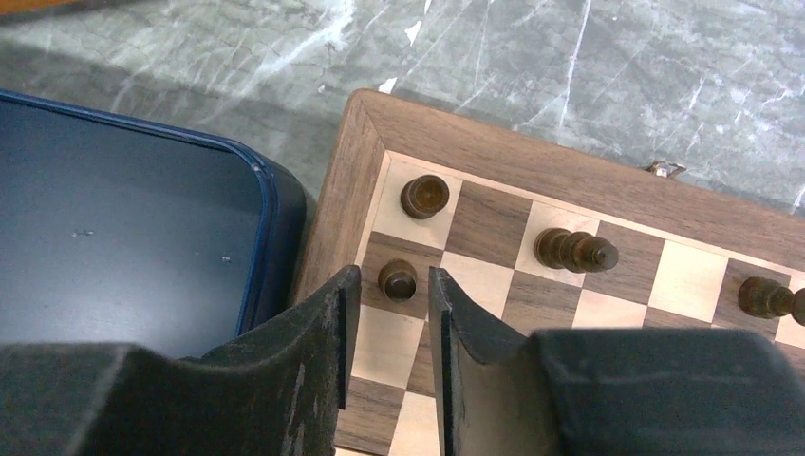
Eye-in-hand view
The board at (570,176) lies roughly 8.7 cm from the fingertips.
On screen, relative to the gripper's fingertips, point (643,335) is lower.
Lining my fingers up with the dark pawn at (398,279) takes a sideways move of 0.1 cm to the right.
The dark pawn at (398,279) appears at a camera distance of 16.1 cm.
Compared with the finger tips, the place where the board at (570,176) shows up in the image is higher.
